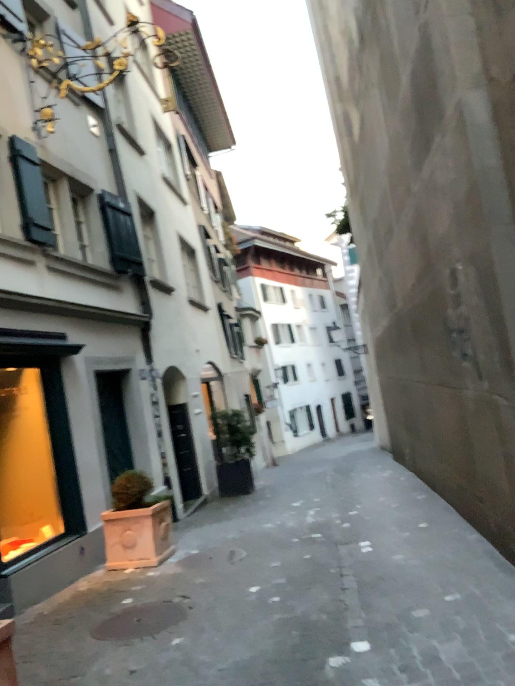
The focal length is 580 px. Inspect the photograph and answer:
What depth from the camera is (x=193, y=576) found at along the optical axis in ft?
16.2

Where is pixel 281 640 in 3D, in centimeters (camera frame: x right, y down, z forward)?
(15, 175, 330)

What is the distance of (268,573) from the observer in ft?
15.2

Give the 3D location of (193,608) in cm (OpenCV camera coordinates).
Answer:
(-45, 195, 411)

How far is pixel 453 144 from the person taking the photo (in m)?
3.37

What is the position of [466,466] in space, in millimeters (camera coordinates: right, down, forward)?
(1676, 1042, 4582)

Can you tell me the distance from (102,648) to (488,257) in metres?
3.30

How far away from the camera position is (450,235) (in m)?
3.81

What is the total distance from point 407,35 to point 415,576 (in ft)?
12.8

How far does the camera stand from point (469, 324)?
379 cm

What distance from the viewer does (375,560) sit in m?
4.53

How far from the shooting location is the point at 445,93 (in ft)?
11.1

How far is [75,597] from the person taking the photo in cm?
488

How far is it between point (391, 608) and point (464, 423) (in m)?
1.63

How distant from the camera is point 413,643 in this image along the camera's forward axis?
2.98m
